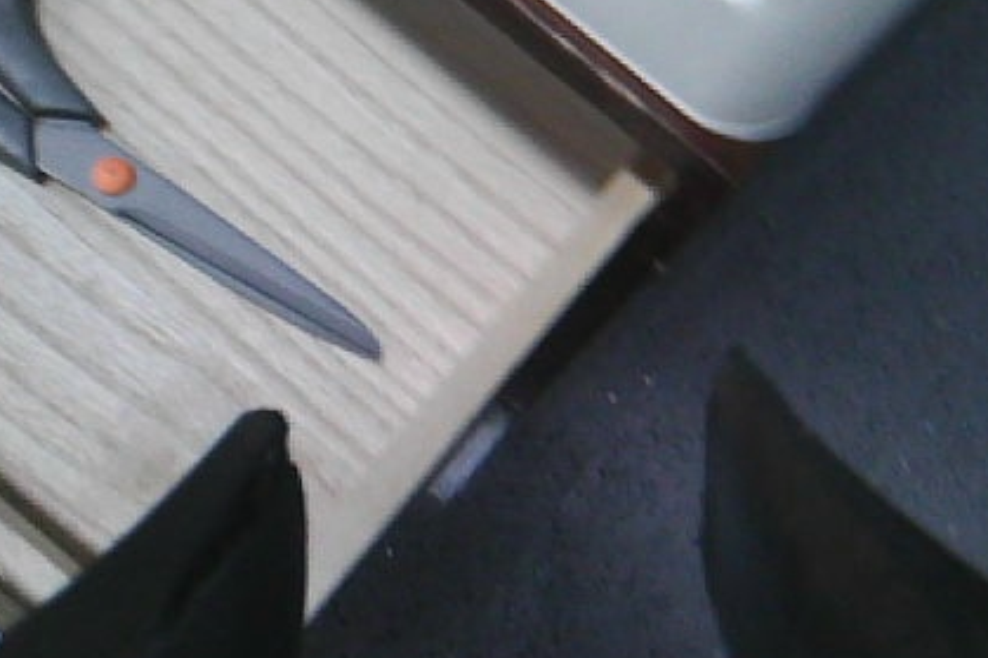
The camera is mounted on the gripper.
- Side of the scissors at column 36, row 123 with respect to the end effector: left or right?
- Left.
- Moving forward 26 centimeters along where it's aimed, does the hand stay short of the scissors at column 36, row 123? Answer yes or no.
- No.
